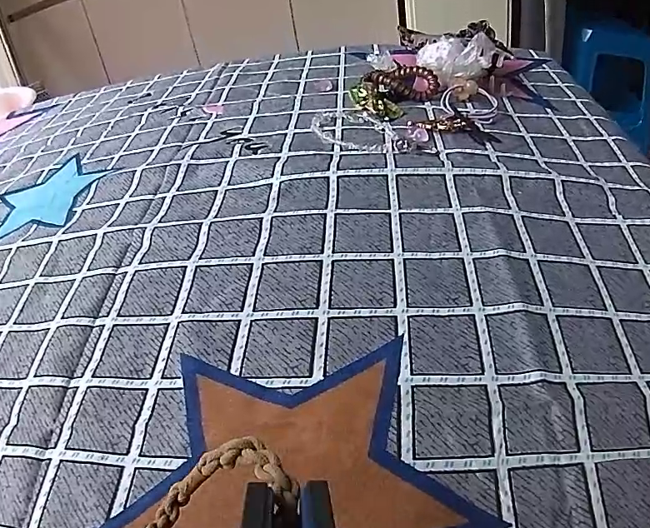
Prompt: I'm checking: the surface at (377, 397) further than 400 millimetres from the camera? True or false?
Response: false

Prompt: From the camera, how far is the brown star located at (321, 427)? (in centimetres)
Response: Its depth is about 20.5 centimetres.

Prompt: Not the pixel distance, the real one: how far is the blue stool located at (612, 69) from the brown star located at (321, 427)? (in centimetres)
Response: That's roughly 154.1 centimetres.

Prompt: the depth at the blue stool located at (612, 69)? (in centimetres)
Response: Depth: 128.6 centimetres.

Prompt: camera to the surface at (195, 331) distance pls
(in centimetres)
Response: The depth is 25.5 centimetres.

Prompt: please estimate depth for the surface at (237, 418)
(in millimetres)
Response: The depth is 213 millimetres.

